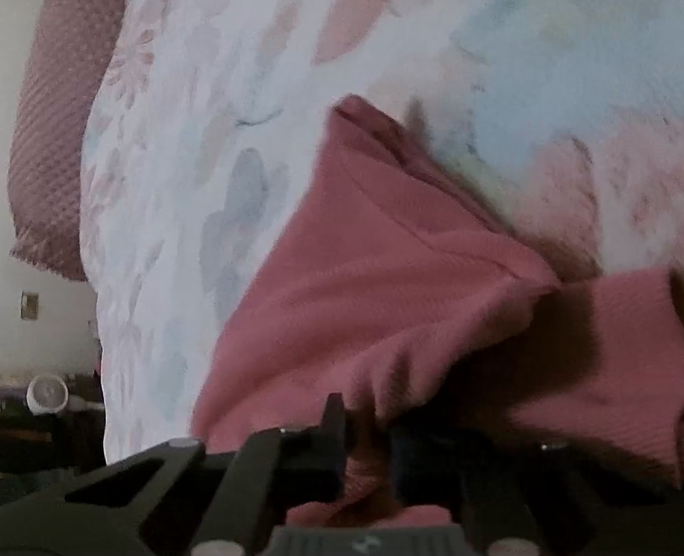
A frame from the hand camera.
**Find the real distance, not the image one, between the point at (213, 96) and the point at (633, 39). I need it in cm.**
~50.8 cm

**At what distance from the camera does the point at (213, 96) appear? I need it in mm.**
Its depth is about 545 mm.

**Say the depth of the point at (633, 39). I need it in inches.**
Roughly 4.6 in from the viewpoint.

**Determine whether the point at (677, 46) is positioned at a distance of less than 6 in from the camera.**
Yes.

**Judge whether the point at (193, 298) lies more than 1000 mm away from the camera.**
No.

